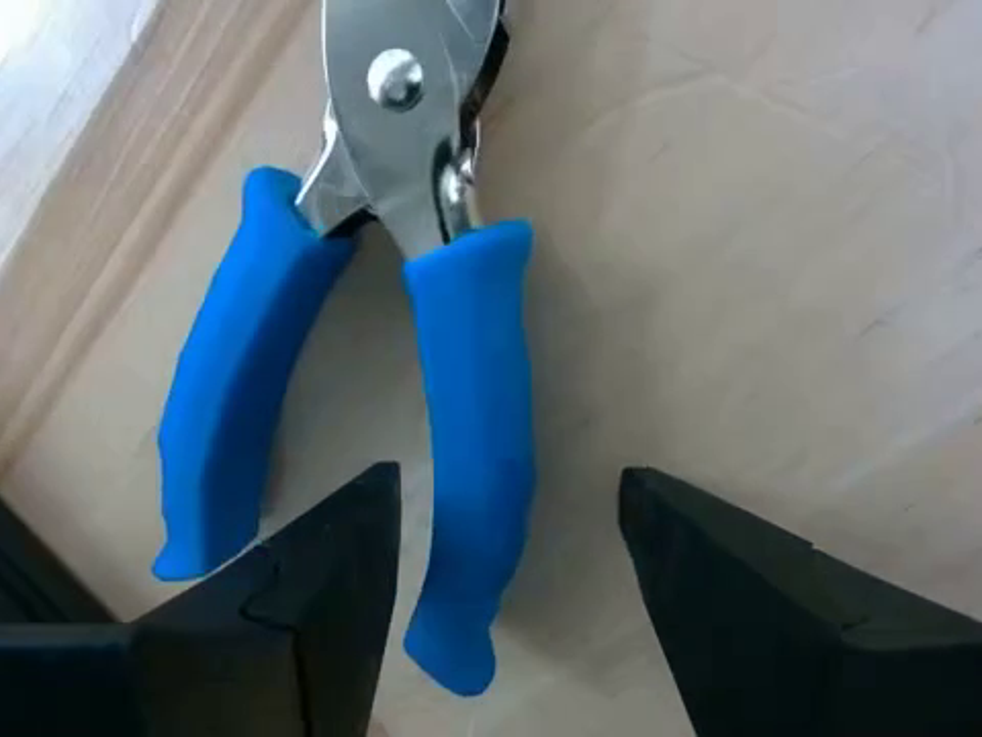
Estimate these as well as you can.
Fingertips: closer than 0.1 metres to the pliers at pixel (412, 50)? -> Yes.
